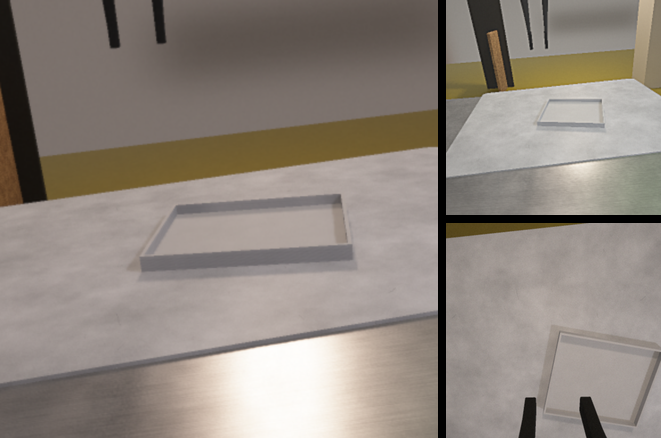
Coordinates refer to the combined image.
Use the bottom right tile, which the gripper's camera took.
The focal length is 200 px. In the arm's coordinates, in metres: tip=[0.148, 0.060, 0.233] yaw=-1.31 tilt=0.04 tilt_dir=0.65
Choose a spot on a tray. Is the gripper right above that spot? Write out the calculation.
Tray: at (602, 378)
Going straight down, the gripper lands at: (551, 339)
Gap right in the picture ≈ 0.078 m
Gap up in the picture ≈ -0.062 m
Picture right, in the arm's axes = (cos(yaw), sin(yaw)) = (cos(-1.31), sin(-1.31)) = (0.258, -0.966)
Picture up, in the arm's axes = (-sin(yaw), cos(yaw)) = (0.966, 0.258)
Move = gap right × picture right + gap up × picture up = 0.078 × (0.258, -0.966) + (-0.062) × (0.966, 0.258) = (-0.040, -0.091) m
Target = tip + move = (0.148, 0.060) + (-0.040, -0.091) = (0.108, -0.031) m
Length of the move = √((-0.040)² + (-0.091)²) = 0.099 m
Lined up (within 0.02 m)? 0.099 ≥ 0.02, so no
